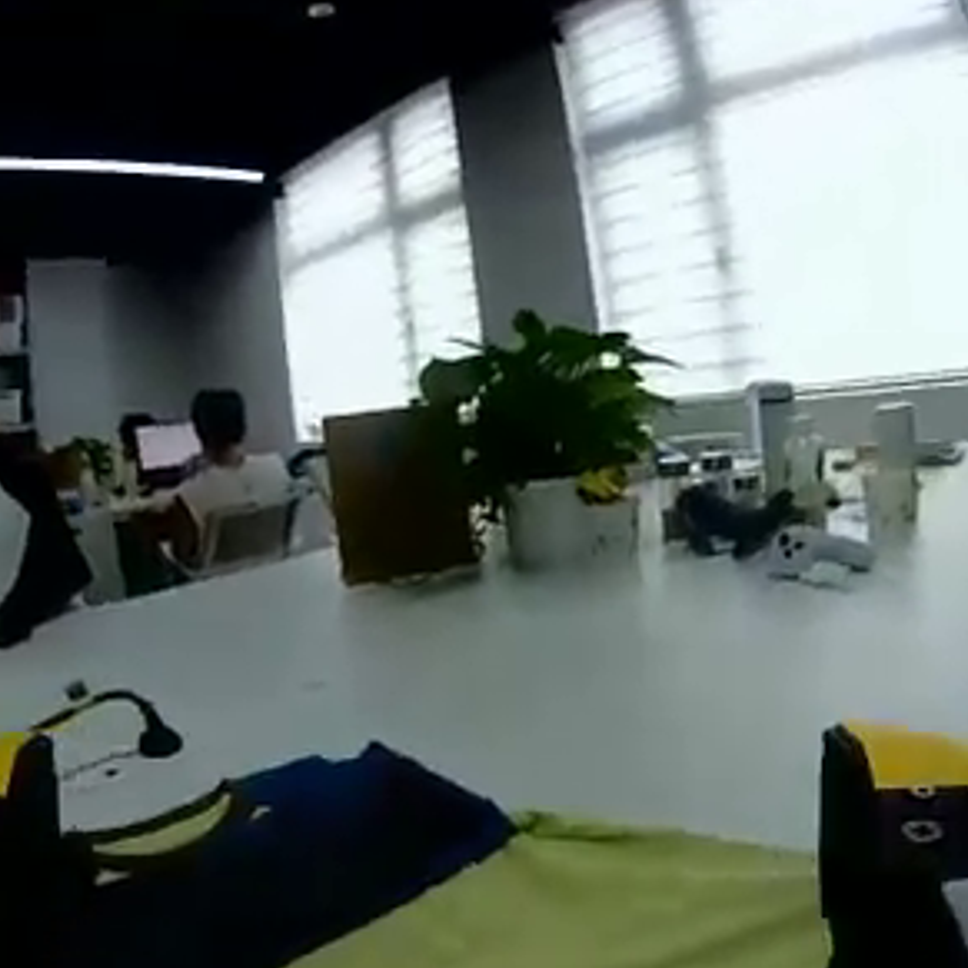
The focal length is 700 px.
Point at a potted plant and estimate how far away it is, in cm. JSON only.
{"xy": [550, 407], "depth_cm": 98.0}
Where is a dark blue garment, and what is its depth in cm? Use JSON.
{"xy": [337, 839], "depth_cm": 35.3}
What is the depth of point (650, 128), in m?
2.557
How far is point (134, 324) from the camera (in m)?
5.131
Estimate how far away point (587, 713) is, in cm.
50.1
